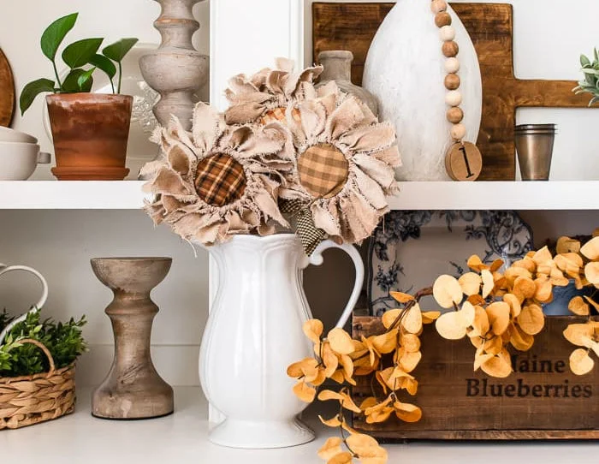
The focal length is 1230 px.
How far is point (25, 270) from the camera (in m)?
1.804
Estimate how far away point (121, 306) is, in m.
1.646
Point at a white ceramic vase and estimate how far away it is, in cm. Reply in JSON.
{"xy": [261, 338], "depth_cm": 147.1}
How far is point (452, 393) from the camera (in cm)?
149.1
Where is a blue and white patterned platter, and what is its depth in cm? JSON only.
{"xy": [438, 248], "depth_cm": 172.1}
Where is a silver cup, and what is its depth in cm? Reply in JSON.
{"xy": [535, 150], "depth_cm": 163.7}
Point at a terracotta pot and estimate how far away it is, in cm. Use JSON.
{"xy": [90, 135], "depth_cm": 161.8}
